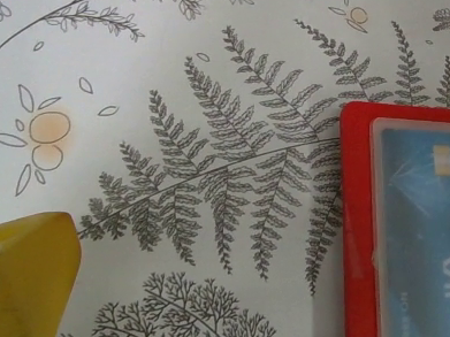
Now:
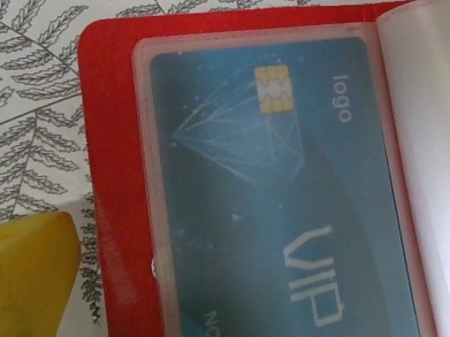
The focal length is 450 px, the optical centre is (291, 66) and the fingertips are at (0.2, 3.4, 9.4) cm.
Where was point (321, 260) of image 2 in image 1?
out of view
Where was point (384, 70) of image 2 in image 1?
out of view
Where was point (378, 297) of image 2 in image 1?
out of view
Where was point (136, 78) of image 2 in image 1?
[372, 141]
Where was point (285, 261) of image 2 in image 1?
[443, 270]
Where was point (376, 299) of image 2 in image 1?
out of view
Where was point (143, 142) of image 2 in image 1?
[373, 180]
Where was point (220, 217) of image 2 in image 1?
[411, 235]
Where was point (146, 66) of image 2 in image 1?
[378, 134]
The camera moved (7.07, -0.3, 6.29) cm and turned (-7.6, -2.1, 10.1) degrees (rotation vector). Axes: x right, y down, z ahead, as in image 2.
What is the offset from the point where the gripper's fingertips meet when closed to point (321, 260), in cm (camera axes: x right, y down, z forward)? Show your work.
In image 1: out of view, so can't triangulate
Depth ≈ 10.1 cm
Right of the camera = (x − centre x) × depth ÷ focal length = (321 − 291) × 10.1 ÷ 450 = 0.7 cm
Down from the camera = (y − centre y) × depth ÷ focal length = (260 − 66) × 10.1 ÷ 450 = 4.4 cm
Offset = (right, down, depth) − fingertips = (0.7, 4.4, 10.1) − (0.2, 3.4, 9.4) = (0.5, 1.0, 0.7) cm
Would the fingertips close on that exact spot? maybe
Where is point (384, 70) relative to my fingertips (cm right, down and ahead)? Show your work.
In image 1: out of view, so can't triangulate
Depth ≈ 11.8 cm
Right of the camera = (x − centre x) × depth ÷ focal length = (384 − 291) × 11.8 ÷ 450 = 2.4 cm
Down from the camera = (y − centre y) × depth ÷ focal length = (70 − 66) × 11.8 ÷ 450 = 0.1 cm
Offset = (right, down, depth) − fingertips = (2.4, 0.1, 11.8) − (0.2, 3.4, 9.4) = (2.2, -3.3, 2.4) cm
Would the fingertips close on that exact spot? no
